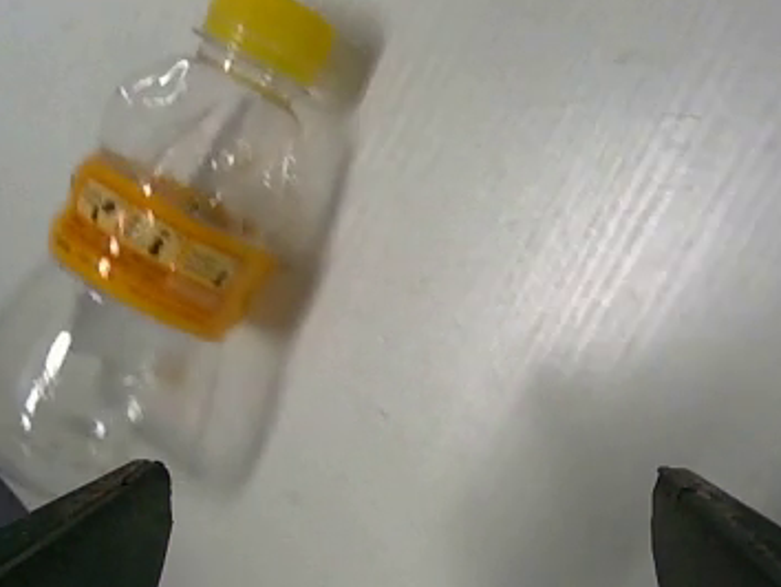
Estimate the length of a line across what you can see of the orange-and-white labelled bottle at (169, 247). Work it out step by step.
Physical size ≈ 6.9 cm
Opposite edges: (68, 192), (283, 309)
Size in the image = √((283 − 68)² + (309 − 192)²) = 245 px
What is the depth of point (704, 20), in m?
0.204
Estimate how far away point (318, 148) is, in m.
0.250
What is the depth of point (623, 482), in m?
0.223
